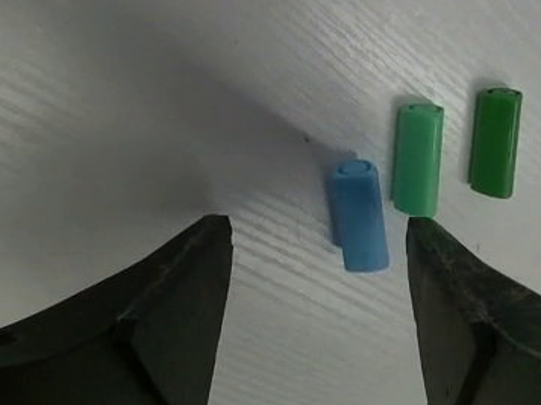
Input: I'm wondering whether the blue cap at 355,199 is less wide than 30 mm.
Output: Yes
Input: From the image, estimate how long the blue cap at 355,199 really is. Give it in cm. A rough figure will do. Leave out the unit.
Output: 3
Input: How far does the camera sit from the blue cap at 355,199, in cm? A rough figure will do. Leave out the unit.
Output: 16
